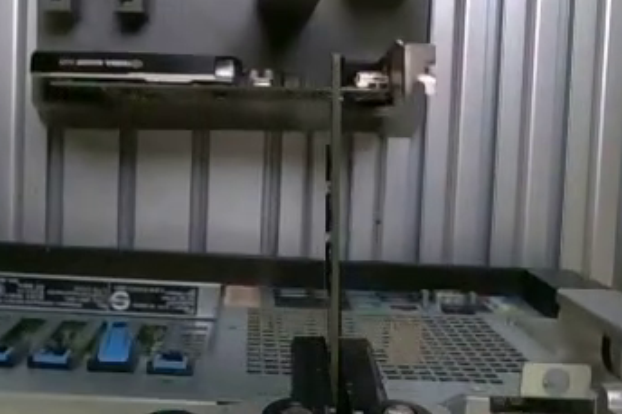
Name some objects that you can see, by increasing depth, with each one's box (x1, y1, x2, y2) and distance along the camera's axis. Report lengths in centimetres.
1. drive with blue bracket: [146, 349, 193, 376]; 25.1 cm
2. drive with blue bracket: [87, 322, 137, 372]; 25.5 cm
3. drive with blue bracket: [27, 320, 87, 371]; 26.0 cm

